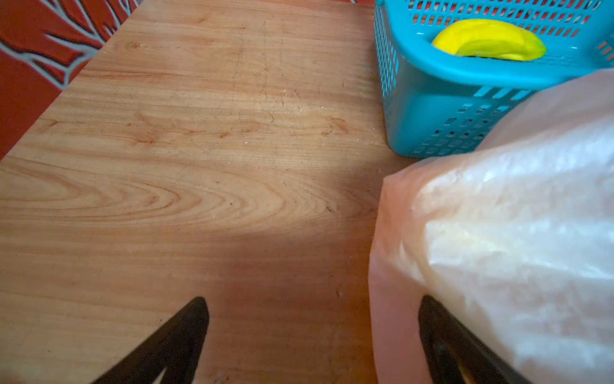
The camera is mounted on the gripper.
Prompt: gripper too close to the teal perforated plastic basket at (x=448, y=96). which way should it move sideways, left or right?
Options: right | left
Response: left

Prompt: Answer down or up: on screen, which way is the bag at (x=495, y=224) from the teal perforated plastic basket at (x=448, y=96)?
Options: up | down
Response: down

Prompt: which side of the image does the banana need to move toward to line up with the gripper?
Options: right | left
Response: left

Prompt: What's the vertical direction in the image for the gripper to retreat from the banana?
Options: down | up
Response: down

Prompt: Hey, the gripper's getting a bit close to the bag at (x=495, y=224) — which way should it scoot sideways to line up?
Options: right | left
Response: right

